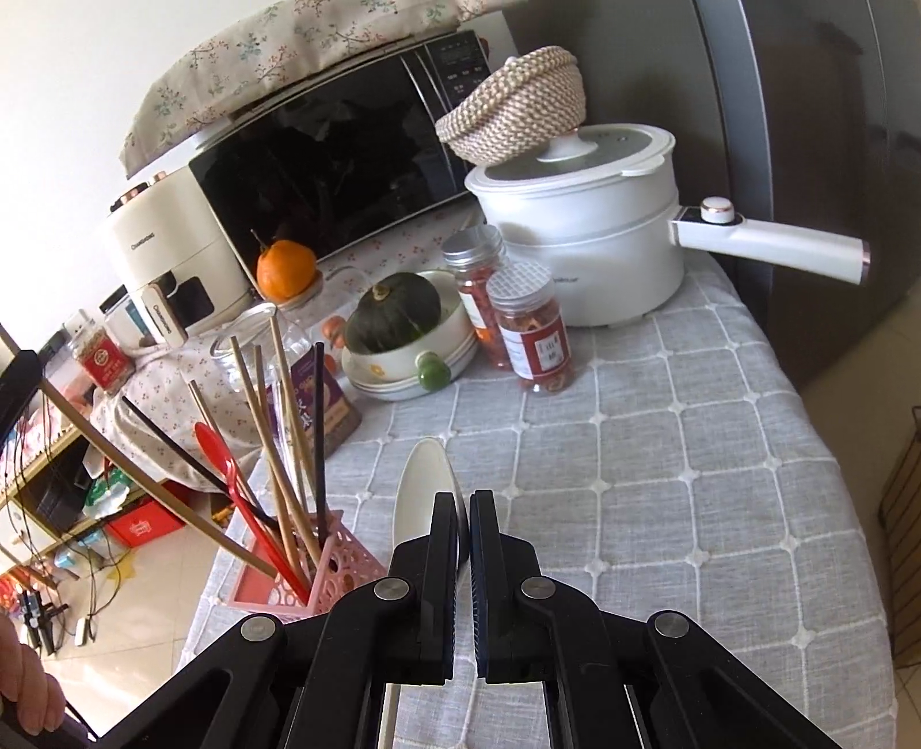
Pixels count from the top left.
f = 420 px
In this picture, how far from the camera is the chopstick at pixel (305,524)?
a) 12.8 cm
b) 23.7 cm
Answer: b)
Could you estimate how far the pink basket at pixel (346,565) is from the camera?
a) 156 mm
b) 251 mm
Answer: b)
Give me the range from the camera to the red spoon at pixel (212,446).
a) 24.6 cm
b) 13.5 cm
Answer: a)
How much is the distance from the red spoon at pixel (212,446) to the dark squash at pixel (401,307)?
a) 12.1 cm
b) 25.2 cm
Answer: b)
